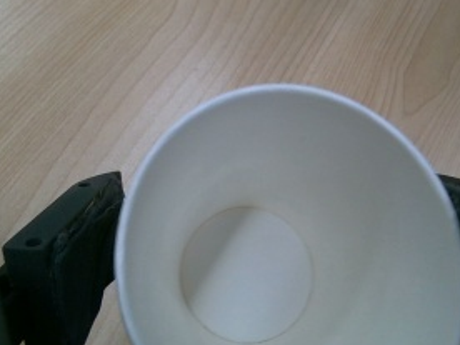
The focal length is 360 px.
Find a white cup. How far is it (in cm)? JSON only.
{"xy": [294, 277], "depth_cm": 13.8}
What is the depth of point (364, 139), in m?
0.08
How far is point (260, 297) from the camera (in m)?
0.14
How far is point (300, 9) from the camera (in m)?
0.19
